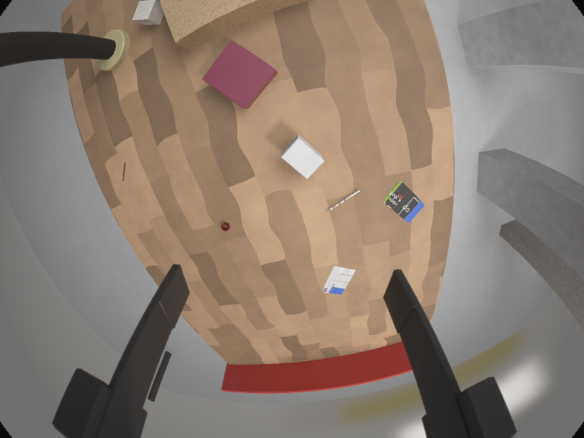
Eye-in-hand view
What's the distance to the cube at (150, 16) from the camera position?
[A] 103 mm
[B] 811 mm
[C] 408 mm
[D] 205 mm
[D] 205 mm
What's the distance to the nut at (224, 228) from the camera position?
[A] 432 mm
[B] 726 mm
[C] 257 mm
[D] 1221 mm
[A] 432 mm
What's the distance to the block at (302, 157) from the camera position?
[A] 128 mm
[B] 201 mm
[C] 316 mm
[C] 316 mm
